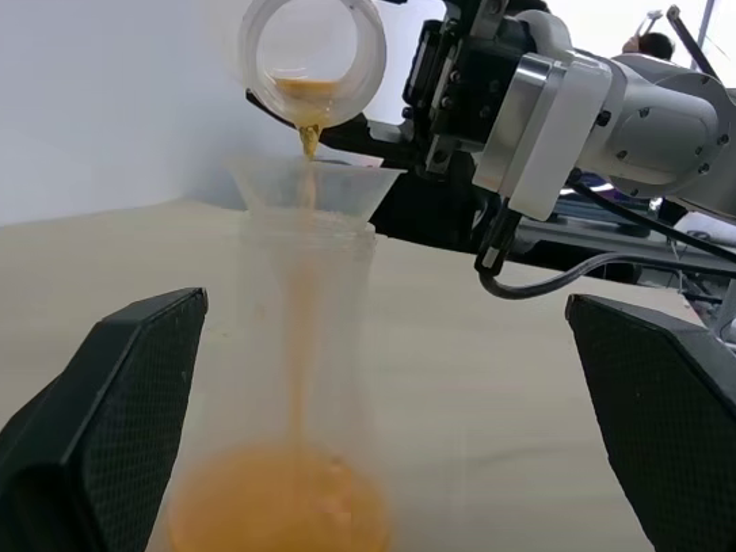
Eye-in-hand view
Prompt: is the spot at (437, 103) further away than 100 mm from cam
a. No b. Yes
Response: b

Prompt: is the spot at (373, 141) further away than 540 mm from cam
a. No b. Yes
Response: a

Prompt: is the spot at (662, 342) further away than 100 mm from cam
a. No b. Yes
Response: a

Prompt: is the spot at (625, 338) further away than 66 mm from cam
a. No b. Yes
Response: b

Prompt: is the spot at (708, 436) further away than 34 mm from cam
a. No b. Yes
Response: b

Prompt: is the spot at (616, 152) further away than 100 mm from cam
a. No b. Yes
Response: b

